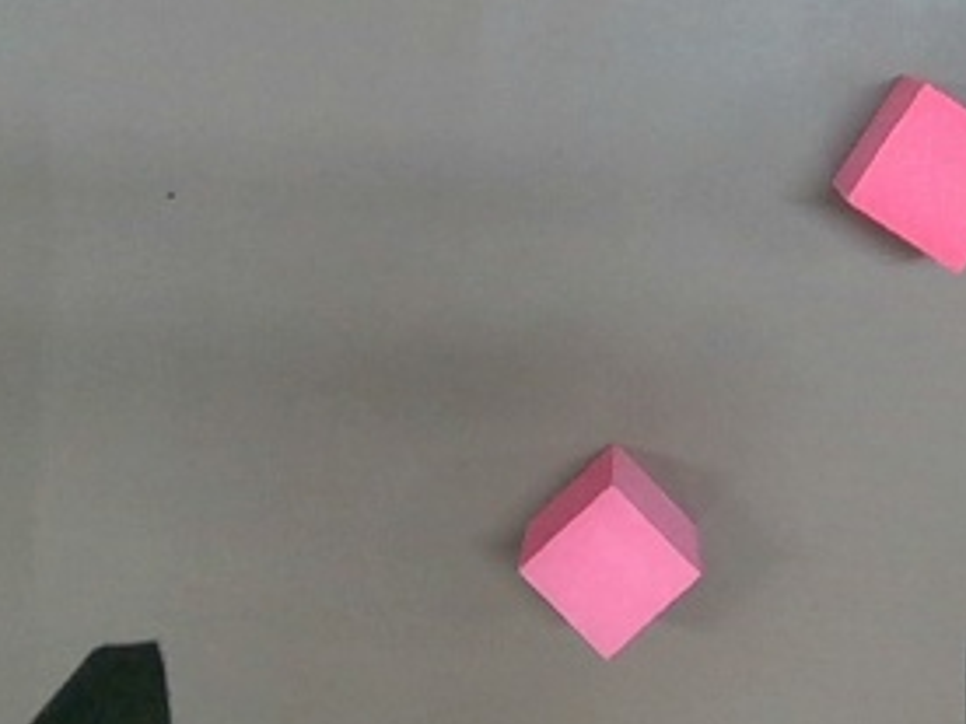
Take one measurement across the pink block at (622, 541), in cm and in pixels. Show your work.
True span: about 7.1 cm
Edges: (556, 608), (667, 497)
Apparent span = sqrt((667 - 556)^2 + (608 - 497)^2) = 157 px
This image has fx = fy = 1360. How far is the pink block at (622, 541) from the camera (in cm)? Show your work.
Distance from the camera = focal length * true span / apparent span = 1360 * 7.1 / 157 = 61.5 cm
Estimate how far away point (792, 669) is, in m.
0.671
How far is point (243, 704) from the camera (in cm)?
67.4
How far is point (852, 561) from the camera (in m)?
0.665
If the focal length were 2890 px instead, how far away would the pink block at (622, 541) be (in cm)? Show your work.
Distance from the camera = focal length * true span / apparent span = 2890 * 7.1 / 157 = 130.7 cm
